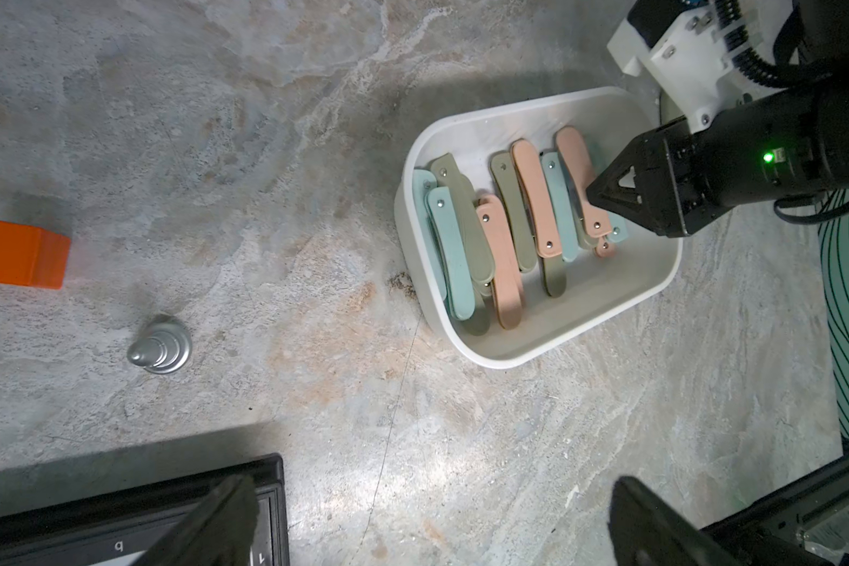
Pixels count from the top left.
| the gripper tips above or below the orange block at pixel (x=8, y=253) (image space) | below |
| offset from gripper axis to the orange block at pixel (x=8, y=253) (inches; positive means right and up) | (-8.2, 0.8) |
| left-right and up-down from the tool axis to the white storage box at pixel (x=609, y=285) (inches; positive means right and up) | (6.4, -2.2) |
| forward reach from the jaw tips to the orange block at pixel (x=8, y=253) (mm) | 106 |
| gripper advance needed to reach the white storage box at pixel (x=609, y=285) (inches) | 9.0 |
